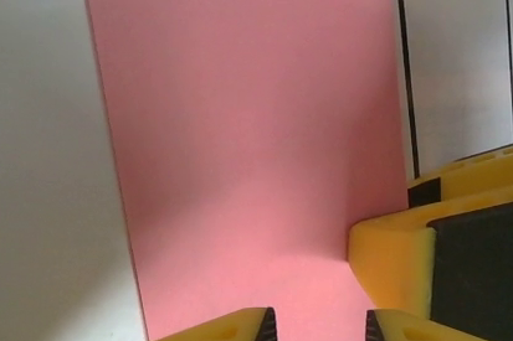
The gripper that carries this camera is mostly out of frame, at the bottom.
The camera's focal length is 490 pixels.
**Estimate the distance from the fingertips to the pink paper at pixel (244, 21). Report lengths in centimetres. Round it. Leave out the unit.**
8

